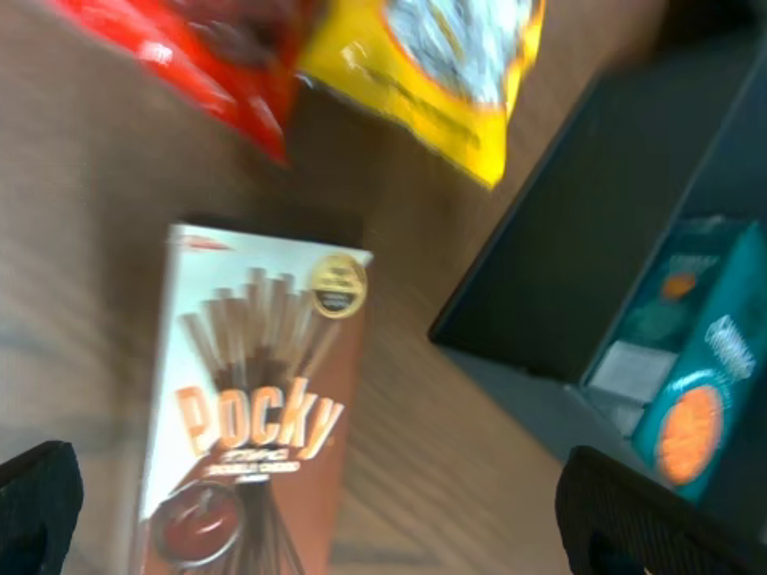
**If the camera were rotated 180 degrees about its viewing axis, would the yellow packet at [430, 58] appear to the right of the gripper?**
No.

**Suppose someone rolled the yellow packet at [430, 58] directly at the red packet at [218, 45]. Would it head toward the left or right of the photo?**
Left.

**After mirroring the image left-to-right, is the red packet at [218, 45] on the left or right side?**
Right.

